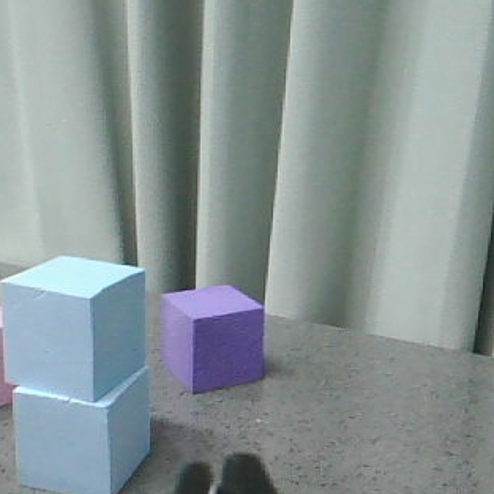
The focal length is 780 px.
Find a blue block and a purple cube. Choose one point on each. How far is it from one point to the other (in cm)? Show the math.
Blue block: pixel (73, 311), depth ~ 41.4 cm
Purple cube: pixel (213, 324), depth ~ 56.4 cm
Difference across the image ~ 7.5 cm
Depth difference = 56.4 - 41.4 = 15.0 cm
Straight-line distance = sqrt(difference across the image**2 + depth difference**2) = sqrt(7.5**2 + 15.0**2) = 16.8 cm
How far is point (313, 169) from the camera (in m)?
0.685
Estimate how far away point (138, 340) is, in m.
0.464
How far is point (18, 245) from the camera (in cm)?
86.8
